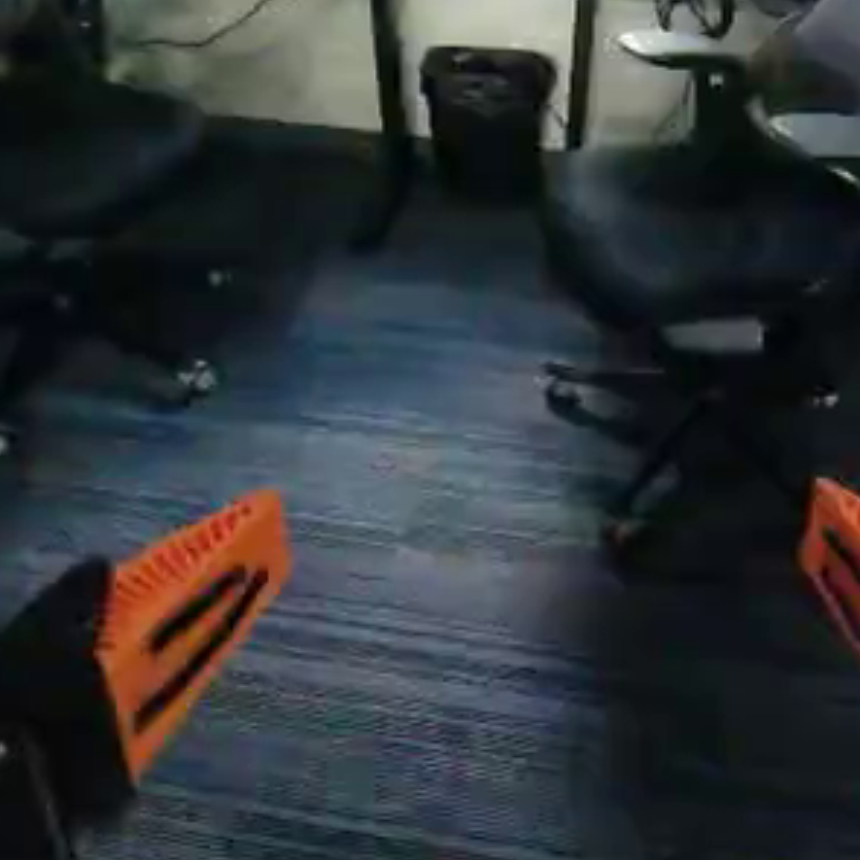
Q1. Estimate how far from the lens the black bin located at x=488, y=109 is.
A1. It's about 193.2 cm away.

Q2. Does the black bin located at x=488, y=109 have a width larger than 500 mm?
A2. No.

